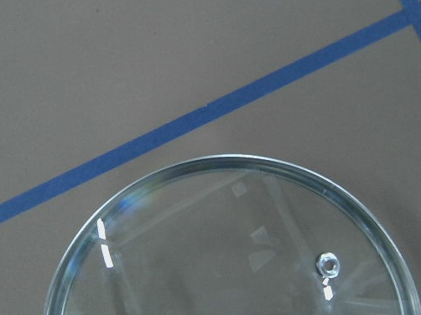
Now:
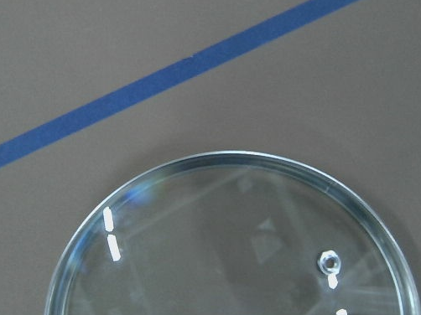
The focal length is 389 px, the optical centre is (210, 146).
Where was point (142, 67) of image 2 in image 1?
[165, 115]
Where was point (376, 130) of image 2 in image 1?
[366, 166]
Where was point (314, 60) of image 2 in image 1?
[310, 107]
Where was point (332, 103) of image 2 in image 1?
[326, 143]
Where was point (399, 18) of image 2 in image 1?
[382, 70]
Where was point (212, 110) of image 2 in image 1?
[223, 150]
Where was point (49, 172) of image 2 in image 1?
[86, 205]
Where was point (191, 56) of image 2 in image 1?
[205, 106]
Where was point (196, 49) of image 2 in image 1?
[209, 100]
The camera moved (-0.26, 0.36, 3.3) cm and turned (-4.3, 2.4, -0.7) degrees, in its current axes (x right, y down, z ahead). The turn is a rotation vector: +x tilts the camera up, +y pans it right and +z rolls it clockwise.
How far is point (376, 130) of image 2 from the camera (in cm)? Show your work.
In image 1: (366, 166)
Lens distortion: small
Corrected for the turn = (366, 166) rotated by (4.3, -2.4, 0.7) degrees = (347, 138)
Parallax in x = 347 - 376 = -29 px
Pixels from centre = 347 - 210 = 137 px
Depth = (focal length * move right - pixels from centre * move ahead) / parallax = (389 * (-0.26) - 137 * 3.3) / (-29) = (-101.14 - 452.1) / (-29) = -553.24 / (-29) = 19.1 cm
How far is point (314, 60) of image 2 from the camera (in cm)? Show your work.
In image 1: (310, 107)
Lens distortion: small
Corrected for the turn = (310, 107) rotated by (4.3, -2.4, 0.7) degrees = (294, 79)
Parallax in x = 294 - 314 = -20 px
Pixels from centre = 294 - 210 = 84 px
Depth = (focal length * move right - pixels from centre * move ahead) / parallax = (389 * (-0.26) - 84 * 3.3) / (-20) = (-101.14 - 277.2) / (-20) = -378.34 / (-20) = 18.9 cm
